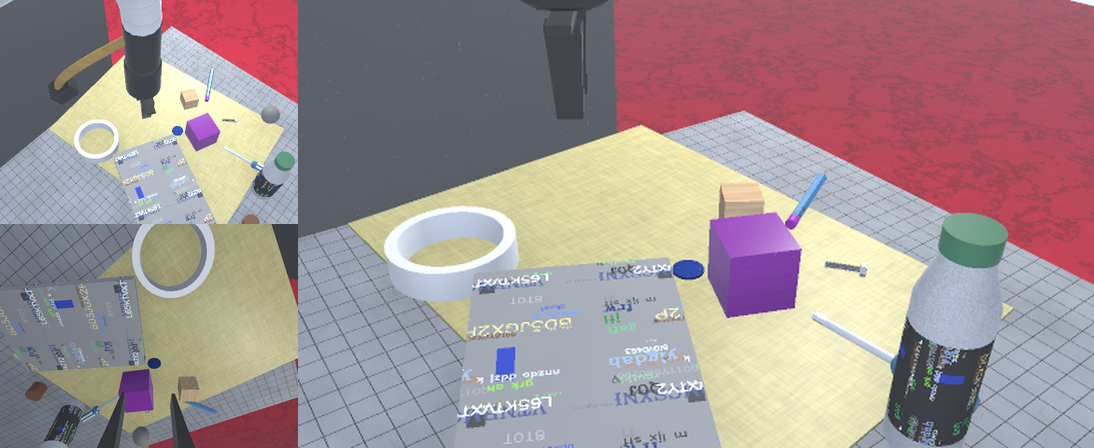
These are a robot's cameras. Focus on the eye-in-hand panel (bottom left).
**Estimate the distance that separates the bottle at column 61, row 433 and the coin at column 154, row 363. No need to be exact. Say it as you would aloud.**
Twenty centimetres.

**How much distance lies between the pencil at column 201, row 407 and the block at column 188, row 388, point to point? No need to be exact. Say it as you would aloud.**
Nine centimetres.

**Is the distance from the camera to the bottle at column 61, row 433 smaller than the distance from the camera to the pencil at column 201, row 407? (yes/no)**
Yes.

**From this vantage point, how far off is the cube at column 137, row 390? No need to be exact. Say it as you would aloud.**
Twenty-six centimetres.

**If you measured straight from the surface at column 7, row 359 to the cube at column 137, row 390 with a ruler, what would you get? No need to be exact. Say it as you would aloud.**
Twenty-four centimetres.

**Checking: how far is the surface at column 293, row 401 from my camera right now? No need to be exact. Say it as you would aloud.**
One hundred sixty-four centimetres.

